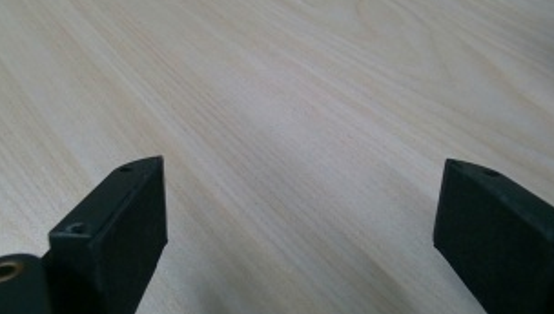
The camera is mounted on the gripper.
Between the spot at pixel (113, 187) and the spot at pixel (281, 62), what's closest to the camera? Between the spot at pixel (113, 187) and the spot at pixel (281, 62), the one that comes first in depth is the spot at pixel (113, 187).
What is the Euclidean distance between the spot at pixel (214, 216) and the spot at pixel (186, 170), in millimeters? As the crow flies, the spot at pixel (214, 216) to the spot at pixel (186, 170) is 21mm.
What's the range from the camera to the spot at pixel (157, 185), in millimeters? The distance between the lens and the spot at pixel (157, 185) is 89mm.
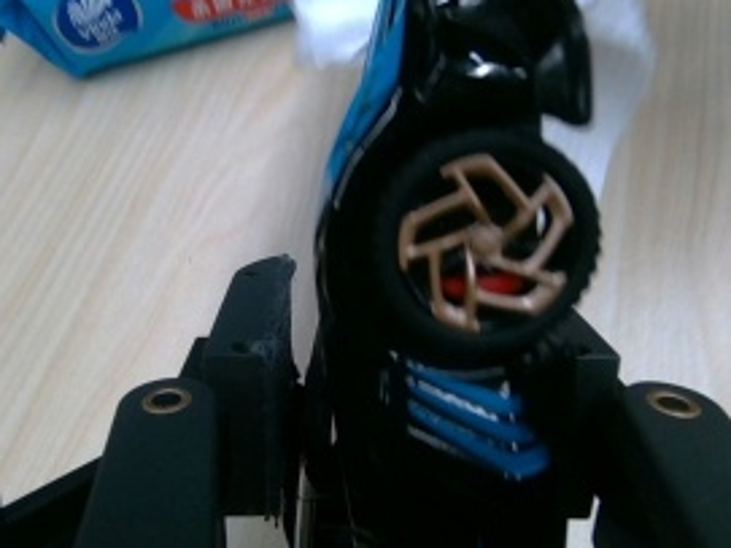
Between the spot at pixel (489, 98) and the spot at pixel (55, 349), what's closest to the camera? Between the spot at pixel (489, 98) and the spot at pixel (55, 349), the one that comes first in depth is the spot at pixel (489, 98).
What is the Euclidean distance between the spot at pixel (300, 430) and the spot at pixel (55, 349), in millimeters? As the crow flies, the spot at pixel (300, 430) to the spot at pixel (55, 349) is 161mm.
What's the range from the camera to the spot at pixel (187, 441), in millimeters? The distance between the lens and the spot at pixel (187, 441) is 62mm.
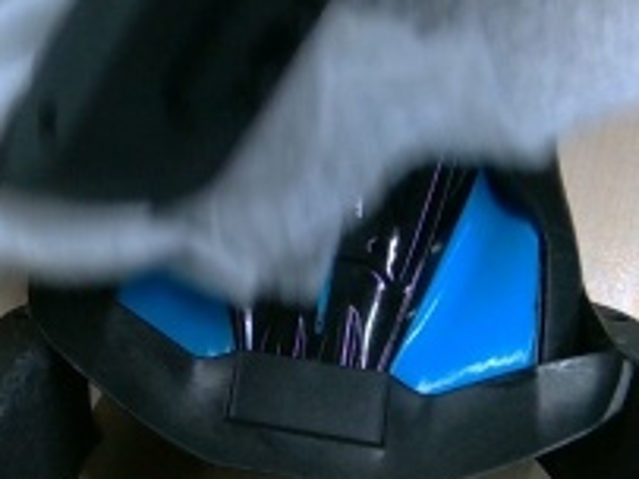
What is the Euclidean distance between the spot at pixel (111, 291) and the spot at pixel (429, 108), in millimeters? As the crow flies, the spot at pixel (111, 291) to the spot at pixel (429, 108) is 38mm.
What's the range from the camera to the spot at pixel (388, 121), in millimeters? The distance between the lens and the spot at pixel (388, 121) is 67mm.
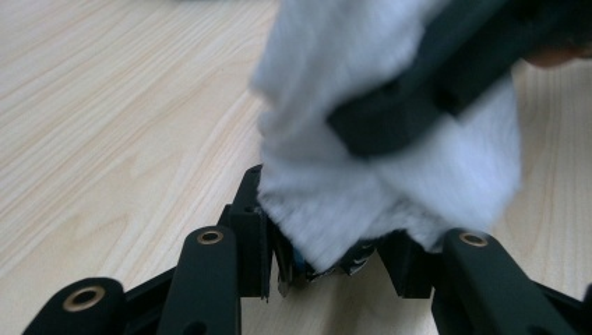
What is the Euclidean distance between the spot at pixel (50, 77) and the spot at pixel (397, 246), in millimeters? As the crow flies, the spot at pixel (50, 77) to the spot at pixel (397, 246) is 245mm.
What's the range from the camera to the spot at pixel (589, 225), in millimeters? The distance between the lens and the spot at pixel (589, 225) is 134mm.
